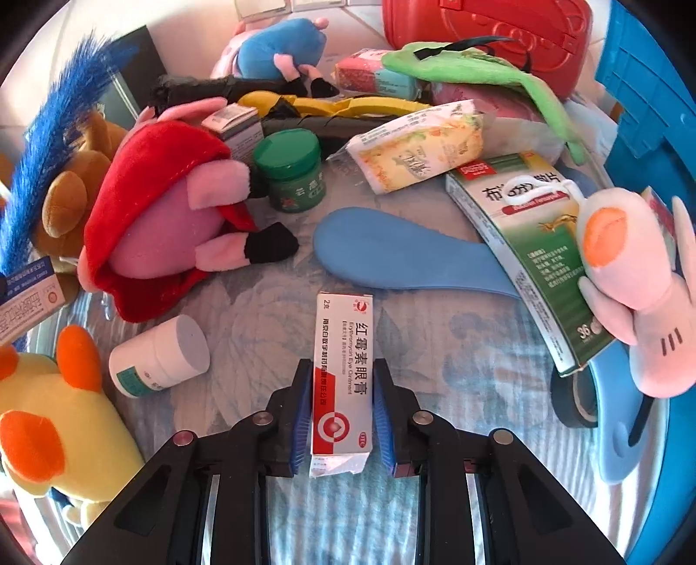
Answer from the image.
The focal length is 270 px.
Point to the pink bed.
not found

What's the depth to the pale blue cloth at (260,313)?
approx. 15.1 centimeters

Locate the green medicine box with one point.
(535,261)

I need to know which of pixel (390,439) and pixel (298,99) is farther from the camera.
pixel (298,99)

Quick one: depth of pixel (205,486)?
approx. 6.0 centimeters

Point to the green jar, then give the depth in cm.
(289,170), 13.7 centimeters

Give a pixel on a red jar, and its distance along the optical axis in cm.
can't see any red jar

